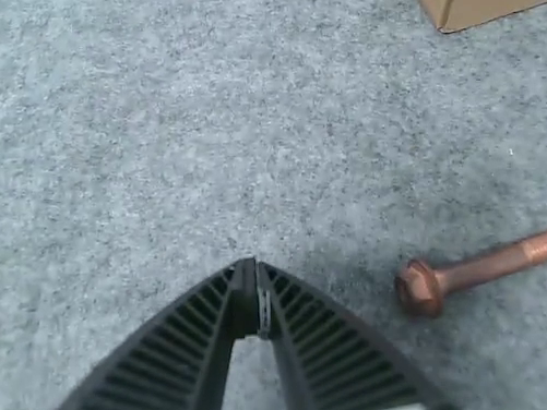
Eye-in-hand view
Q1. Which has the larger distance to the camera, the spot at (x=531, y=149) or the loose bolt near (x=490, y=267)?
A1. spot at (x=531, y=149)

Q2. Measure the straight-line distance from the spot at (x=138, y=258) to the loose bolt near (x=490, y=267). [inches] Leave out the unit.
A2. 5

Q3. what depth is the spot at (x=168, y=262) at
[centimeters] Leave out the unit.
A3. 19

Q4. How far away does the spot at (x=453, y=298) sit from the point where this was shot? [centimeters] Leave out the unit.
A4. 17

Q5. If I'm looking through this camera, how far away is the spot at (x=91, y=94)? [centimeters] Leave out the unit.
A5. 23

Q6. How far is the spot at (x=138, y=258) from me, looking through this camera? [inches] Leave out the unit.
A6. 8

